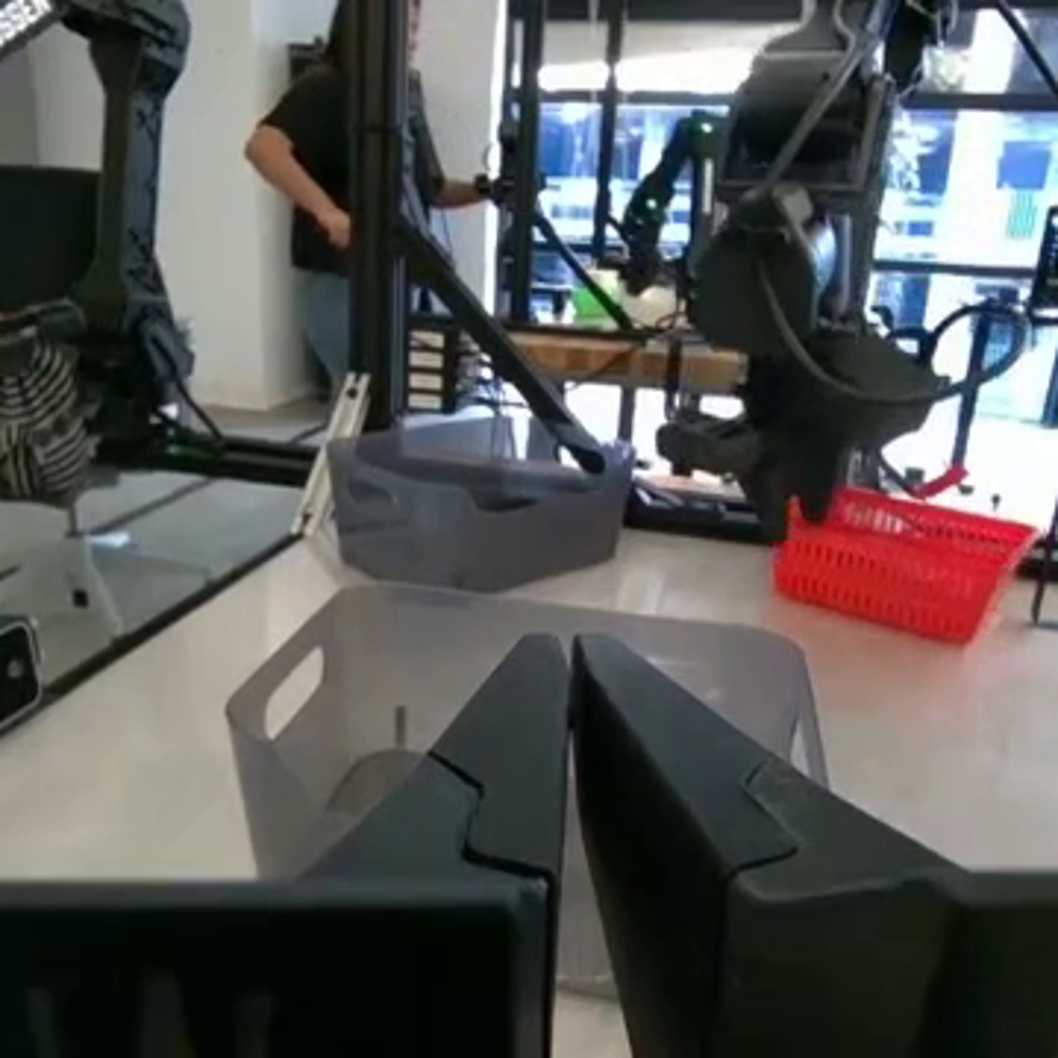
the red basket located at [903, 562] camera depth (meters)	0.603
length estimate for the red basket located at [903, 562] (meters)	0.128
